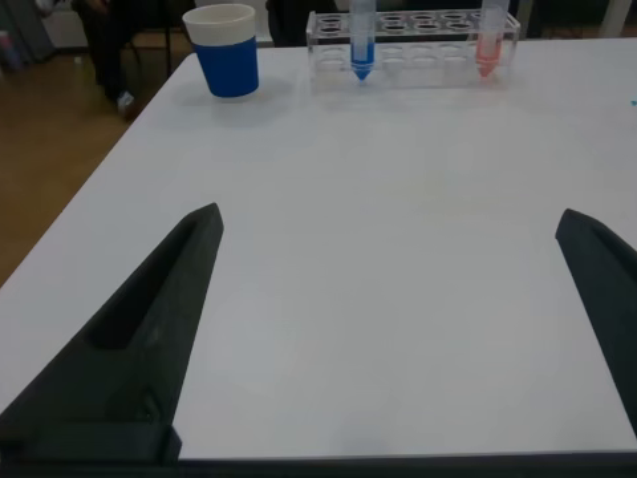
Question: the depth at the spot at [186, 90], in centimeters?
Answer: 54.3 centimeters.

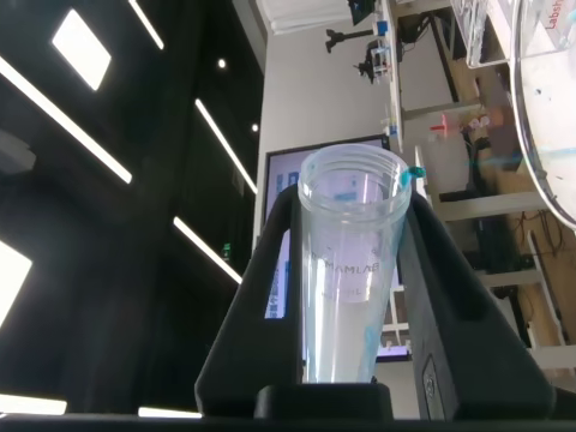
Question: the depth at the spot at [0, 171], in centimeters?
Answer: 341.1 centimeters.

